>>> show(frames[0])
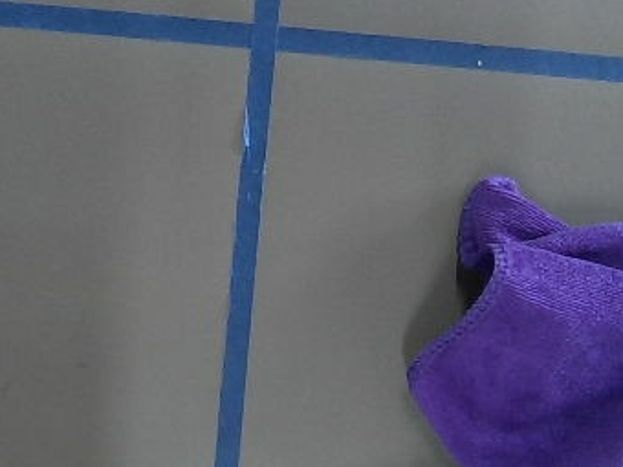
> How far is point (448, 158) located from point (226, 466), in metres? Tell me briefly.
A string stretched from point (448, 158) to point (226, 466) would measure 0.157m.
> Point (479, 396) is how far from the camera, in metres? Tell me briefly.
Point (479, 396) lies at roughly 0.338m from the camera.
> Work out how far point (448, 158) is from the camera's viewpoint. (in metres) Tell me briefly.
The photo places point (448, 158) at a depth of 0.355m.
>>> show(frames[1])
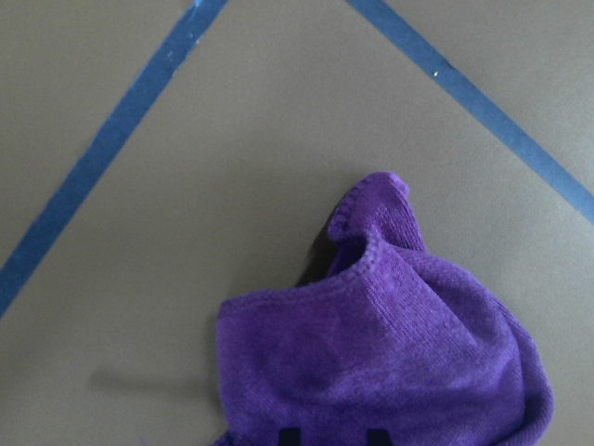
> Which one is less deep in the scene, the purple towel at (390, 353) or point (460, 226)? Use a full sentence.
From the camera's viewpoint, the closer of the purple towel at (390, 353) and point (460, 226) is the purple towel at (390, 353).
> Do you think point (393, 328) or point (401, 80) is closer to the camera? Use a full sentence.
Of point (393, 328) and point (401, 80), the shallower in depth is point (393, 328).
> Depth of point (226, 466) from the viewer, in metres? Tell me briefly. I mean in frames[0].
Point (226, 466) lies at roughly 0.347m from the camera.
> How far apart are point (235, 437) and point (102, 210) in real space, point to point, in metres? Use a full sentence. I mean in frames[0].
The actual distance between point (235, 437) and point (102, 210) is close to 0.109m.
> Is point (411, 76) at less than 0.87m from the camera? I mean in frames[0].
yes
